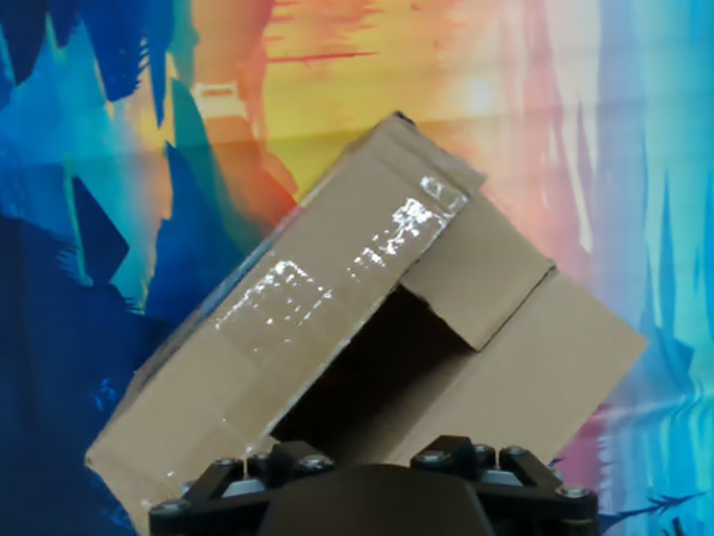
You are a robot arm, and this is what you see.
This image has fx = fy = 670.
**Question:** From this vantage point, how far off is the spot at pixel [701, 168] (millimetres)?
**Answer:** about 481 mm

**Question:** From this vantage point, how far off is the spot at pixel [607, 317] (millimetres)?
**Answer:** about 318 mm

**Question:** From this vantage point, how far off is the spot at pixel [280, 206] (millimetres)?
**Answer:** about 441 mm

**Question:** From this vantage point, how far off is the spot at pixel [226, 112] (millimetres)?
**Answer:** about 431 mm

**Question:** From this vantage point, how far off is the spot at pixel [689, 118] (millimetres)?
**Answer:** about 475 mm

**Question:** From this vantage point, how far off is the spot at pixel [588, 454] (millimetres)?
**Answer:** about 490 mm

